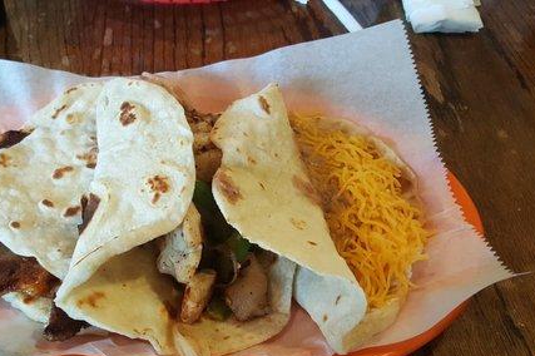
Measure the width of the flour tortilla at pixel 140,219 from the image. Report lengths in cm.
Close to 12.6 centimetres.
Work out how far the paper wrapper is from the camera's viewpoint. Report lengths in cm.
Estimated at 54.1 centimetres.
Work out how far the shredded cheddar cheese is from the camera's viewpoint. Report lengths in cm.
That's 46.8 centimetres.
